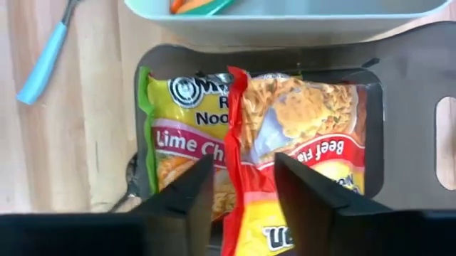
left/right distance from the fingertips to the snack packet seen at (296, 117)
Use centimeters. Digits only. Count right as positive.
3

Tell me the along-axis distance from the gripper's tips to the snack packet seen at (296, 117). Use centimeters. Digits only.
3

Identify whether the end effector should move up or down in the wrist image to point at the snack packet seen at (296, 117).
up

